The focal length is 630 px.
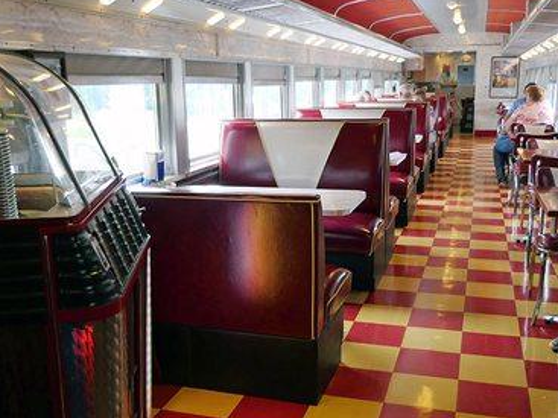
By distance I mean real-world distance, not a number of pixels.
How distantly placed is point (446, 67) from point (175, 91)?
16009 mm

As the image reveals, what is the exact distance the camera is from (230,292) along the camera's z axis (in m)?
3.31

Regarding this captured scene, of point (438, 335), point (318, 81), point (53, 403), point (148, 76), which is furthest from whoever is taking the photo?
point (318, 81)

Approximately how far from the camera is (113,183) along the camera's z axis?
235 cm

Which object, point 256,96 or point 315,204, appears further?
point 256,96

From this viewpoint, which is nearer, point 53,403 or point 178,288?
point 53,403

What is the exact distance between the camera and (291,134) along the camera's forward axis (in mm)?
5126

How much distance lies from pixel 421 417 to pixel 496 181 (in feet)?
25.7

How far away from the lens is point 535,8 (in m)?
6.64

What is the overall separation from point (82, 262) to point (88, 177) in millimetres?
653

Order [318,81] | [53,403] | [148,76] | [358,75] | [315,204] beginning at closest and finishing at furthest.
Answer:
[53,403]
[315,204]
[148,76]
[318,81]
[358,75]

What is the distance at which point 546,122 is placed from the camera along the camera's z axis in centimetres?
907

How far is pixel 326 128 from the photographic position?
5.14 meters

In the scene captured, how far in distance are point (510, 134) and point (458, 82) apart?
37.1ft

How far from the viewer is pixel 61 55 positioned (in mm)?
3738

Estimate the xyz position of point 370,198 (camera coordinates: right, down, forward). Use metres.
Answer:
(0.73, -0.08, 5.04)

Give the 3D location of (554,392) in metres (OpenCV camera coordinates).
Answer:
(1.48, 0.99, 3.36)

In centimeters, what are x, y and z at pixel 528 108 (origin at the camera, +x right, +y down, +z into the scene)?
(355, -143, 900)

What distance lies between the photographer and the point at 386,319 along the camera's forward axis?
4.44 metres

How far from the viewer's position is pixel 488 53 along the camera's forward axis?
1774 centimetres

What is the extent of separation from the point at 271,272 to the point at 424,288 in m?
2.28

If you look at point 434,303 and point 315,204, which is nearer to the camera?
point 315,204

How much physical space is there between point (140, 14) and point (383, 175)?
2180 mm
